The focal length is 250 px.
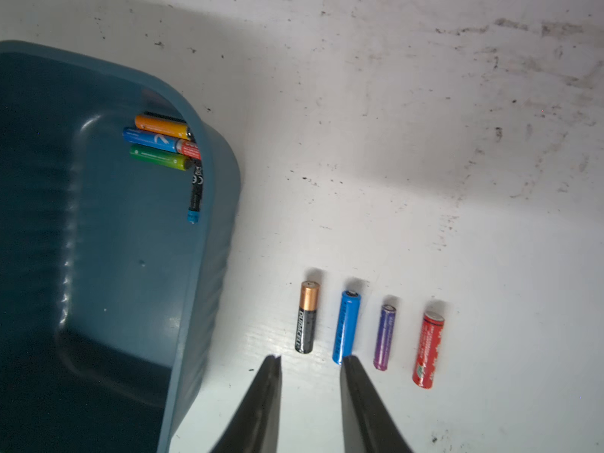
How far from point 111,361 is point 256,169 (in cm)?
20.1

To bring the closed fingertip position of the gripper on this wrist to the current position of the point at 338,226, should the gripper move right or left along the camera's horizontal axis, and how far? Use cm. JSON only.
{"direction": "right", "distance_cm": 2.5}

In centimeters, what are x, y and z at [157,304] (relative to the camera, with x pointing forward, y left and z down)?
(20.8, 11.8, 5.9)

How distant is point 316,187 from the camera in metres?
0.180

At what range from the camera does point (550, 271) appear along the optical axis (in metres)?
0.166

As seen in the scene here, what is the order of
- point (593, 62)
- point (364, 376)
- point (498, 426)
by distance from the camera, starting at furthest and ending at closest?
point (498, 426), point (593, 62), point (364, 376)

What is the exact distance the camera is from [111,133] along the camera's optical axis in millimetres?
194

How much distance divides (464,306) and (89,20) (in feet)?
1.092

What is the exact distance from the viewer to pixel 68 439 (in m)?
0.178

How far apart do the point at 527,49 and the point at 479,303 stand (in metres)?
0.152

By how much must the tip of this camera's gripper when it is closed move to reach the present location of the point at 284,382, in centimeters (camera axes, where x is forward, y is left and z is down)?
(10.8, 1.5, 6.6)

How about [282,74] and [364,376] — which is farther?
[282,74]

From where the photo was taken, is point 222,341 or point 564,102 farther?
point 222,341

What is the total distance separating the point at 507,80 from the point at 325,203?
133 millimetres

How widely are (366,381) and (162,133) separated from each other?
7.52 inches

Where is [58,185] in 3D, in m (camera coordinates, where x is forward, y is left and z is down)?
(0.191, 0.182, -0.029)

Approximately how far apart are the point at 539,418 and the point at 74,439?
32.8 cm

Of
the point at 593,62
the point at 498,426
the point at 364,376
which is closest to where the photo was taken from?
the point at 364,376

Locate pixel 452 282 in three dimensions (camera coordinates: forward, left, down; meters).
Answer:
(0.176, -0.104, 0.036)

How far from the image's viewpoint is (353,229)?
0.181 metres

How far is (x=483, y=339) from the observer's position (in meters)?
0.178

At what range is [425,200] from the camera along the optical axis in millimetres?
171

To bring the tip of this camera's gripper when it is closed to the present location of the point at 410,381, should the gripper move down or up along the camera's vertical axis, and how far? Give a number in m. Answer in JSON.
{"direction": "down", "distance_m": 0.058}

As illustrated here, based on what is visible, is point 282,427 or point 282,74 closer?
point 282,74

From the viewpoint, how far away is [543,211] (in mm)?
162

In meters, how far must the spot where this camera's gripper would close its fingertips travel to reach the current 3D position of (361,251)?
0.102

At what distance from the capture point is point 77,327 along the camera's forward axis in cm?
22.1
